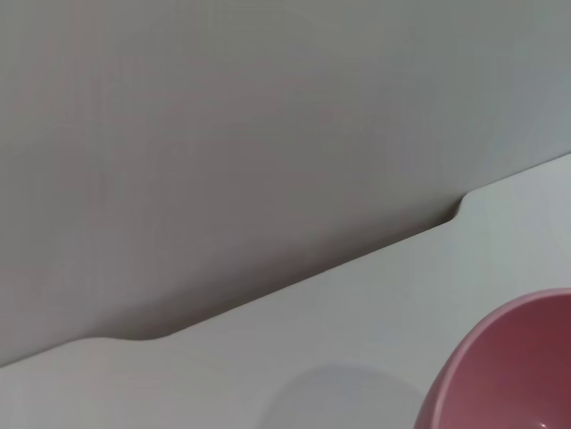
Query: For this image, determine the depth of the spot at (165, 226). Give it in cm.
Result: Approx. 35.5 centimeters.
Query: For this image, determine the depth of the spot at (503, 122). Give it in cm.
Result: Approx. 51.5 centimeters.
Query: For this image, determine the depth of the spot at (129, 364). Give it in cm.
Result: Approx. 37.7 centimeters.
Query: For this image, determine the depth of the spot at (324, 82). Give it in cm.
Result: Approx. 34.4 centimeters.
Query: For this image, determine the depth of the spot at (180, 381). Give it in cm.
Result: Approx. 37.3 centimeters.
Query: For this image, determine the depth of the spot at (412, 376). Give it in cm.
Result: Approx. 39.8 centimeters.
